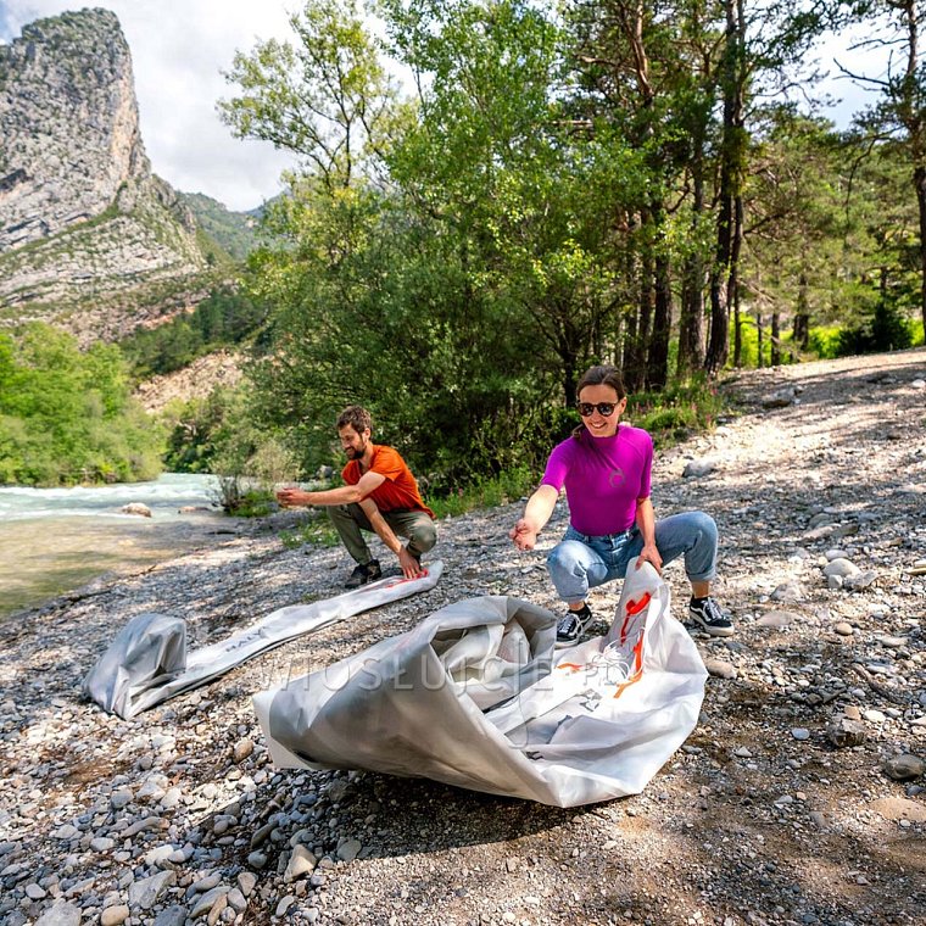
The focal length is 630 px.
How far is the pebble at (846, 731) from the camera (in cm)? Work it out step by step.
Opposite edges: (826, 733), (867, 733)
Actual size ≈ 15.9 cm
Size in the image = 867 - 826 = 41 px
Distance = focal length * actual size / size in the image = 630 * 15.9 / 41 = 244.3 cm
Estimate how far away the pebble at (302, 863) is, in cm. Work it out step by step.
Opposite edges: (302, 844), (287, 883)
Actual size ≈ 14.2 cm
Size in the image = sqrt((302 - 287)^2 + (883 - 844)^2) = 42 px
Distance = focal length * actual size / size in the image = 630 * 14.2 / 42 = 213.0 cm
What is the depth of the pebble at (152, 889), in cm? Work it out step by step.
Opposite edges: (128, 899), (175, 879)
Actual size ≈ 17.9 cm
Size in the image = sqrt((175 - 128)^2 + (899 - 879)^2) = 51 px
Distance = focal length * actual size / size in the image = 630 * 17.9 / 51 = 221.1 cm
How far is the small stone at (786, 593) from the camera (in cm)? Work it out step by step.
Opposite edges: (769, 594), (803, 591)
Actual size ≈ 20.9 cm
Size in the image = sqrt((803 - 769)^2 + (594 - 591)^2) = 34 px
Distance = focal length * actual size / size in the image = 630 * 20.9 / 34 = 387.3 cm
